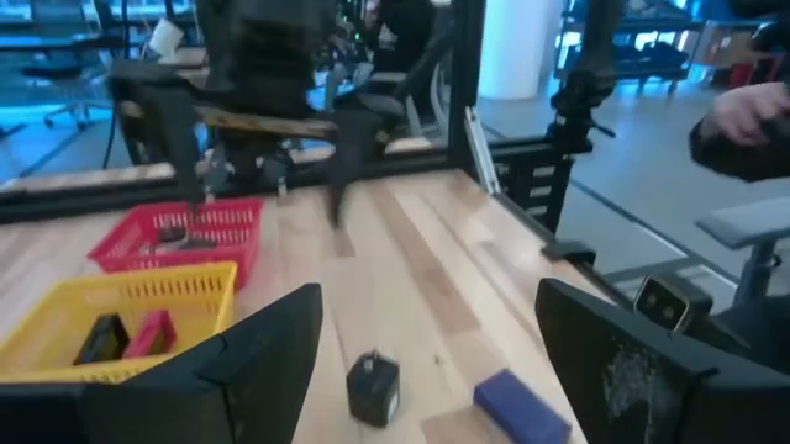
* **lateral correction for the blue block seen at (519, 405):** right
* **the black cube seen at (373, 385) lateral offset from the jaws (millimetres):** left by 28
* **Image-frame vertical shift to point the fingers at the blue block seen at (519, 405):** down
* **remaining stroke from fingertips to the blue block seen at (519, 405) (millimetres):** 127
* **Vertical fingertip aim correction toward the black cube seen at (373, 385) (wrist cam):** down
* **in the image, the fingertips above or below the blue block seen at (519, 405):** above
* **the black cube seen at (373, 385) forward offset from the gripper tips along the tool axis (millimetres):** 126
